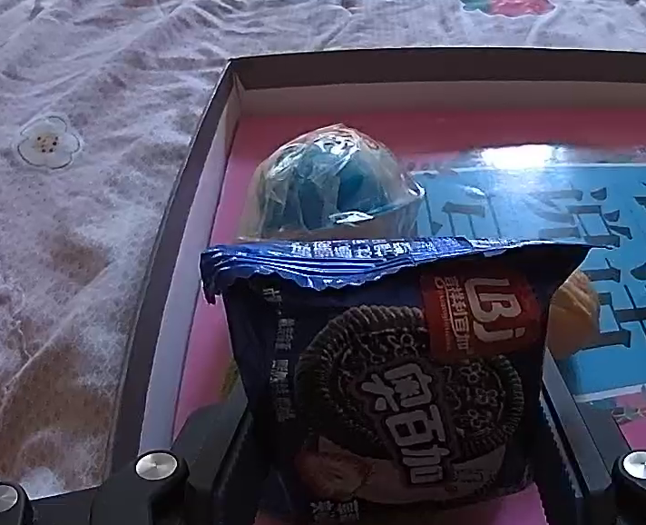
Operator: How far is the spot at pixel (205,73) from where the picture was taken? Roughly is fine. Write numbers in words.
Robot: Three hundred one millimetres
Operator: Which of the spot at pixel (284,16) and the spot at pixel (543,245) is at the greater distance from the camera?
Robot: The spot at pixel (284,16)
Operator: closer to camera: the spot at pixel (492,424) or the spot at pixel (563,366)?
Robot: The spot at pixel (492,424)
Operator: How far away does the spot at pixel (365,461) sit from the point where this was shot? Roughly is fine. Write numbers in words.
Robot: Ninety-eight millimetres
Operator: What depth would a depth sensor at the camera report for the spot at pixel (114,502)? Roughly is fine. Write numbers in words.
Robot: Seventy-one millimetres
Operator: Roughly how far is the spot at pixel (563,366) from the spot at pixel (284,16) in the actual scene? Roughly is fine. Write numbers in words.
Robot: Two hundred eighty-nine millimetres
